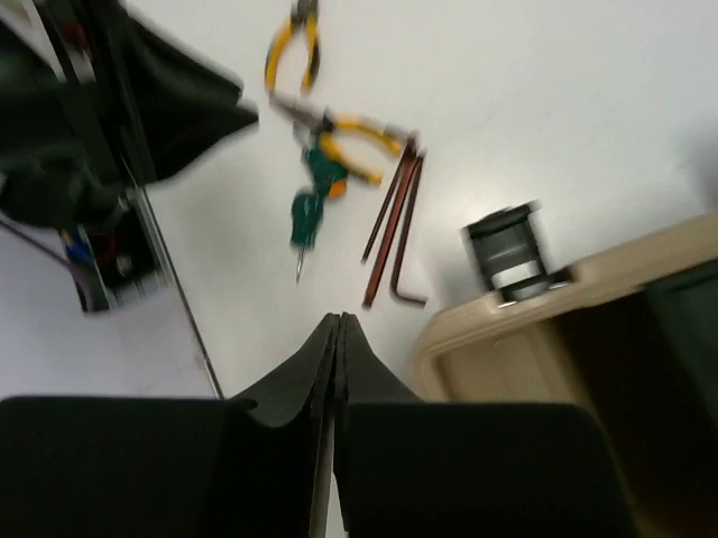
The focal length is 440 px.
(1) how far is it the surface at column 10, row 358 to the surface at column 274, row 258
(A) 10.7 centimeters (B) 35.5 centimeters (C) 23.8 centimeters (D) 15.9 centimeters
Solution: (B) 35.5 centimeters
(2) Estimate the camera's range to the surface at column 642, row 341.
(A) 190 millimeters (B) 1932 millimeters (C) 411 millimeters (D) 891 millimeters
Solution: (C) 411 millimeters
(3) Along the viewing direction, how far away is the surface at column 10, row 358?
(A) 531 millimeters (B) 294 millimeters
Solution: (A) 531 millimeters
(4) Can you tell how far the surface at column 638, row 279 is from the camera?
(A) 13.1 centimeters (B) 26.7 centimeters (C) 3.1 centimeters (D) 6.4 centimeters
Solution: (B) 26.7 centimeters
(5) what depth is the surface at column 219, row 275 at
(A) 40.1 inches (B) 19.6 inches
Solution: (B) 19.6 inches
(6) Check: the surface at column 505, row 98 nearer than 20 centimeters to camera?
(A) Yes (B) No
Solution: (B) No
